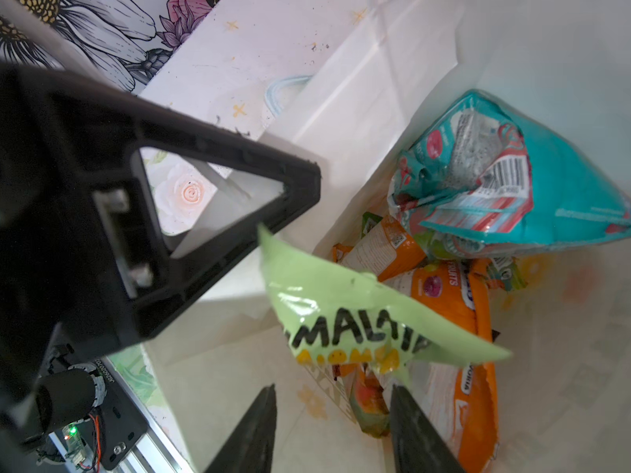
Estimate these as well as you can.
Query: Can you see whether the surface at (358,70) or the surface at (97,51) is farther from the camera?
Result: surface at (97,51)
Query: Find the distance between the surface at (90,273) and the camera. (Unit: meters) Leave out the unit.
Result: 0.066
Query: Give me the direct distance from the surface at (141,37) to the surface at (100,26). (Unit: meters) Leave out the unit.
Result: 0.055
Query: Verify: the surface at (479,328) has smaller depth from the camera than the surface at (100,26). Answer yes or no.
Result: Yes.
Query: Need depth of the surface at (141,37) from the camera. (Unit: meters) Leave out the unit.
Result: 0.460
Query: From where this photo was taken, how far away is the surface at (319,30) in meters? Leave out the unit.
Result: 0.408
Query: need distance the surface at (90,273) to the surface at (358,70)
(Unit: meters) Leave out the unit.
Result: 0.101
